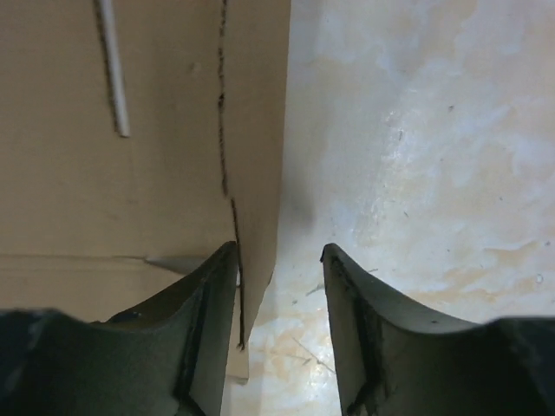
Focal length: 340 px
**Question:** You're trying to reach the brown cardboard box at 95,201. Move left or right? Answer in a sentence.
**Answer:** Relative to the end effector, the brown cardboard box at 95,201 falls on the left.

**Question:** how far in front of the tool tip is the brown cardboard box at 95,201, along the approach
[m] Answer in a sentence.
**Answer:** Projected onto the approach axis, the distance from the fingertips to the brown cardboard box at 95,201 comes to 0.018 m.

